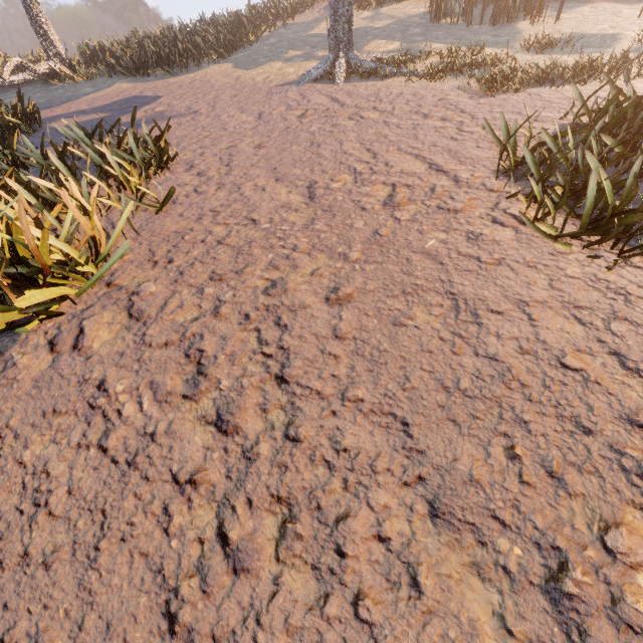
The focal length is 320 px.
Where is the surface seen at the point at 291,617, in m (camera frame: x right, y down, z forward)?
(-0.17, 1.70, 1.84)

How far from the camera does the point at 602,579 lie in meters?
1.76

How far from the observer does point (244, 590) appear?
1.94 metres

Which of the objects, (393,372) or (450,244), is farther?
(450,244)

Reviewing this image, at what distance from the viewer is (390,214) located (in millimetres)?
4223

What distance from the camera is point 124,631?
1889 millimetres

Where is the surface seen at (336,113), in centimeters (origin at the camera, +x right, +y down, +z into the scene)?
(35, -502, 775)

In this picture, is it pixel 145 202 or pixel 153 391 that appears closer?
pixel 153 391

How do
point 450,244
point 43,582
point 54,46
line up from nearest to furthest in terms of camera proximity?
point 43,582 → point 450,244 → point 54,46

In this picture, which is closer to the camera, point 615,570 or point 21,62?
point 615,570

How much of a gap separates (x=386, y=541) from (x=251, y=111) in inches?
398

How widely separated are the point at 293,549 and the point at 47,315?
3319 mm

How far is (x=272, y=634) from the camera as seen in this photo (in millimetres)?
1811

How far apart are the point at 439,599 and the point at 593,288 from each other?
113 inches

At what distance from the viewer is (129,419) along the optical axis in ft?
8.68

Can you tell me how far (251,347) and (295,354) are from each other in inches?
16.8

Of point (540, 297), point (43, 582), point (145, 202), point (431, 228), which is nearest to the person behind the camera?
point (43, 582)

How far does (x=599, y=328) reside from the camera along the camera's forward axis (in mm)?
2678

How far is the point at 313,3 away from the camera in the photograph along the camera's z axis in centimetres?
1922

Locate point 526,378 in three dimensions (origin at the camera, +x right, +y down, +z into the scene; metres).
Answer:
(1.59, 0.44, 2.48)

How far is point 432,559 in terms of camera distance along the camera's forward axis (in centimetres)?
192

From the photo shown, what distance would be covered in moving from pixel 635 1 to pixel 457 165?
13.3 metres

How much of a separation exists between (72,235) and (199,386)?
2.44 m
